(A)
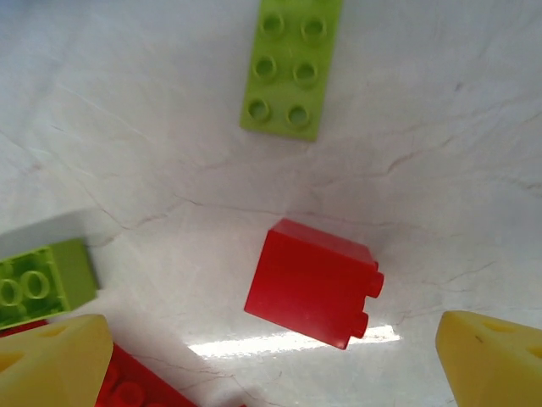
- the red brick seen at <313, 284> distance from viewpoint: 4.5 in.
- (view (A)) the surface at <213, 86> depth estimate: 5.7 in.
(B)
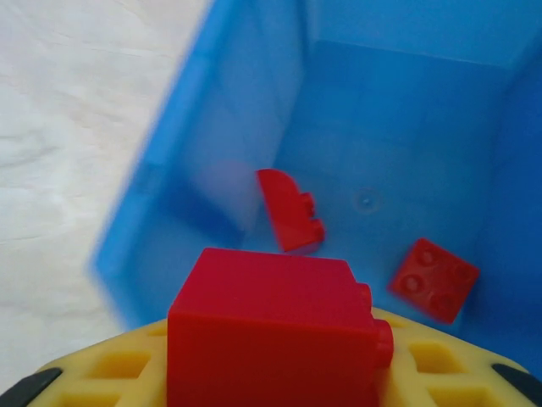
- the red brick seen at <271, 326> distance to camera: 2.2 in.
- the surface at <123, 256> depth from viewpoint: 3.9 in.
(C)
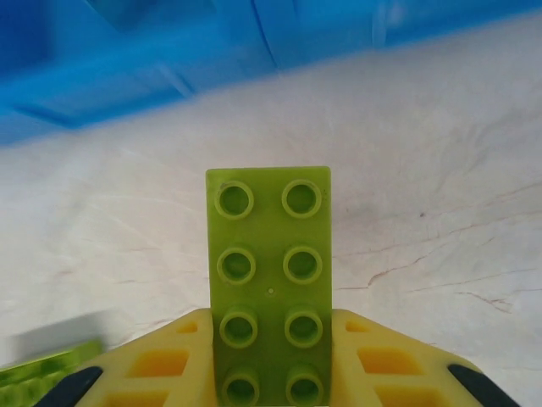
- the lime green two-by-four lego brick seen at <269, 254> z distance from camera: 3.3 in.
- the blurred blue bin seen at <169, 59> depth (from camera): 4.9 in.
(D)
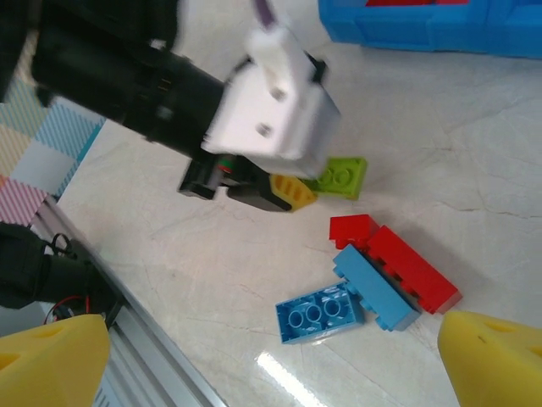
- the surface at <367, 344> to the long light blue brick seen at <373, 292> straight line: 1.9 in.
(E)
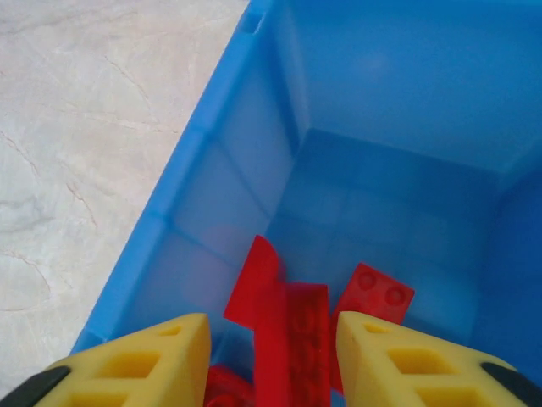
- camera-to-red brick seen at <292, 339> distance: 6.1 in.
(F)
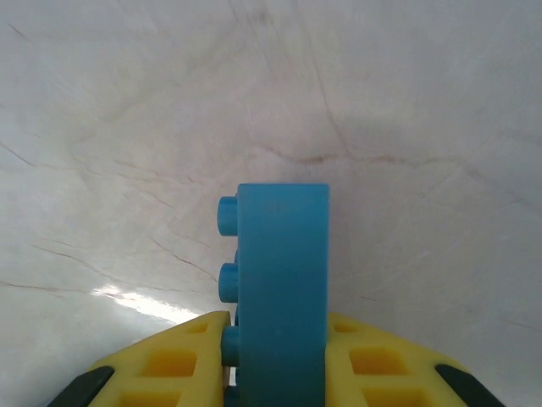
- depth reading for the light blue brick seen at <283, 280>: 2.7 in.
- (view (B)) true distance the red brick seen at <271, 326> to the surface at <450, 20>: 8.5 in.
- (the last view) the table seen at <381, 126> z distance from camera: 4.4 in.
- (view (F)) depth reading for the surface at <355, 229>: 4.5 in.
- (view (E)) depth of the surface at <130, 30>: 12.4 in.
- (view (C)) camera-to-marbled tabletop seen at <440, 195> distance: 5.9 in.
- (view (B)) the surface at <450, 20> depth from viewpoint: 7.6 in.
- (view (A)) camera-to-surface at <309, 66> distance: 5.0 in.
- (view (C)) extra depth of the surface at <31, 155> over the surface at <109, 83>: 2.8 in.
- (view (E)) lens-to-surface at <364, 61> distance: 6.4 in.
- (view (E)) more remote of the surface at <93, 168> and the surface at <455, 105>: The surface at <93, 168>.
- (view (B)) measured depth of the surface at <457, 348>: 2.6 in.
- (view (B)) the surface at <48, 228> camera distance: 9.2 in.
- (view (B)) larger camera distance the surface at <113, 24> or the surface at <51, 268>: The surface at <113, 24>.
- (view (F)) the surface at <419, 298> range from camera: 4.4 in.
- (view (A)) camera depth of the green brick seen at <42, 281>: 5.8 in.
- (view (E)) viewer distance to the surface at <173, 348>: 2.7 in.
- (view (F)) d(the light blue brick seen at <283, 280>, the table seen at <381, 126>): 2.7 in.
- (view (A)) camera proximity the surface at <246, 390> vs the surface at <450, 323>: The surface at <450, 323>.
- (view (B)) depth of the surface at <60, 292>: 8.6 in.
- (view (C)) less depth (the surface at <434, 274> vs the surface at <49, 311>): The surface at <434, 274>.
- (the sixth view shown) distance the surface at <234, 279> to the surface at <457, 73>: 3.9 in.
